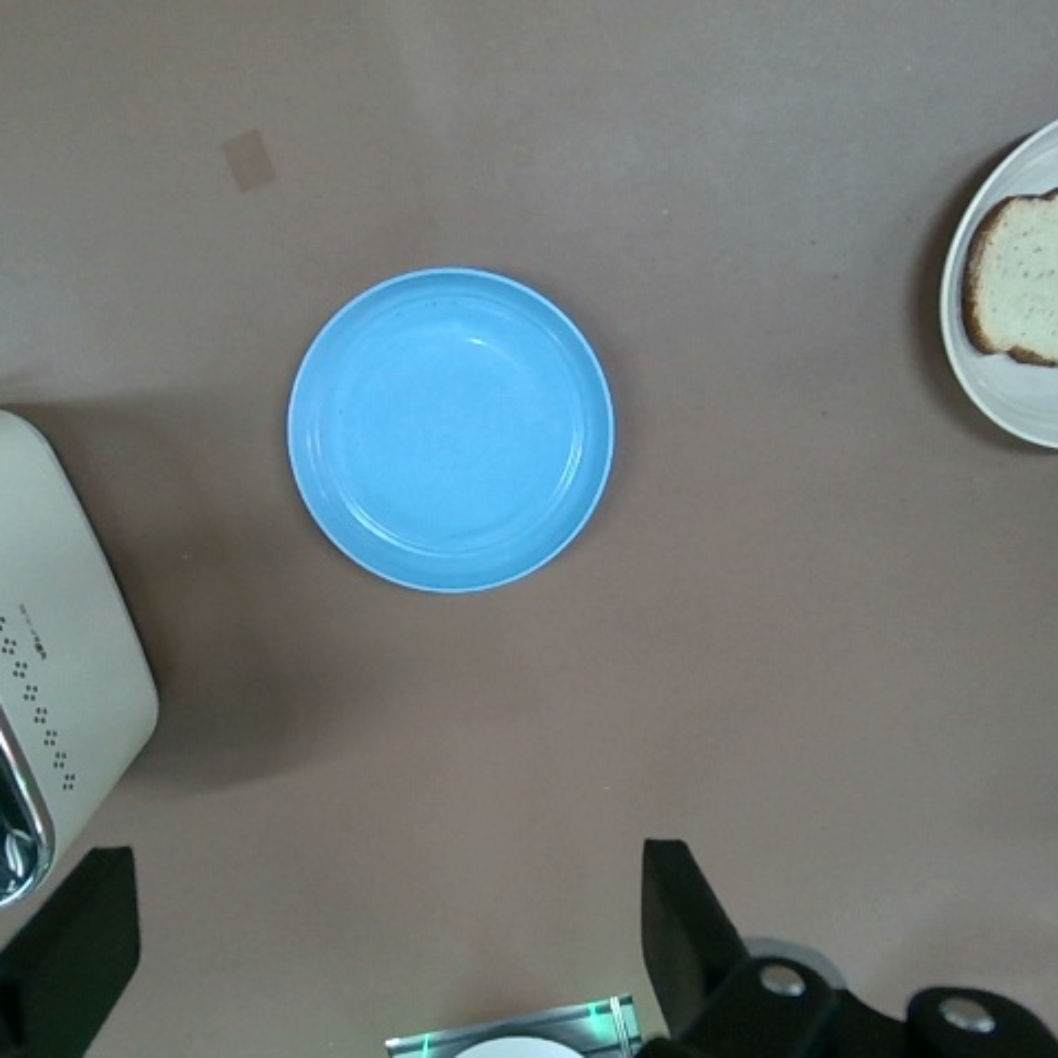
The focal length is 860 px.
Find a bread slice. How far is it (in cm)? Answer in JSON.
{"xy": [1056, 263], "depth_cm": 49.8}
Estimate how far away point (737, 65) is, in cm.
48.9
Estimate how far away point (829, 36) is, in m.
0.485
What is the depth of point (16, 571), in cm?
44.8
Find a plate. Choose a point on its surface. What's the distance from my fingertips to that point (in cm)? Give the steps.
Where the fingertips would meet: pixel (396, 861), depth ≈ 16.4 cm
Plate: pixel (450, 419), depth ≈ 53.3 cm
Forward = object depth − fingertip depth = 53.3 − 16.4 = 36.9 cm
Right of the fingertips ≈ 1.1 cm
Down from the fingertips ≈ -13.6 cm
Total distance = √(forward² + right² + down²) = √(36.9² + 1.1² + (-13.6)²) = 39.3 cm
